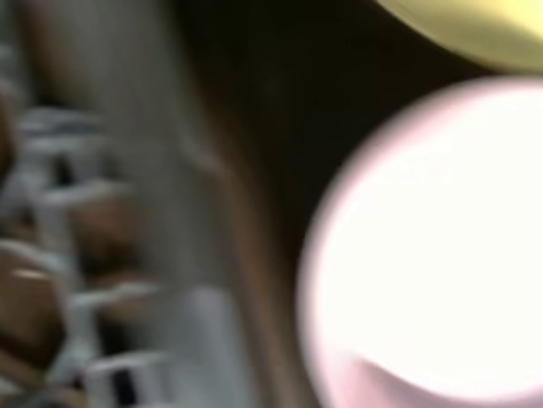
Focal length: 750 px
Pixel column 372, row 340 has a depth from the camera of 0.235 m.
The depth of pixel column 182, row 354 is 0.180 m.
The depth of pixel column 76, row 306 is 0.232 m.
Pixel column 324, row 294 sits 0.196 m from the camera.
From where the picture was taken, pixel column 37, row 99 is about 0.236 m away.
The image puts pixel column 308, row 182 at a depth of 0.239 m.
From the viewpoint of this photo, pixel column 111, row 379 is 0.233 m away.
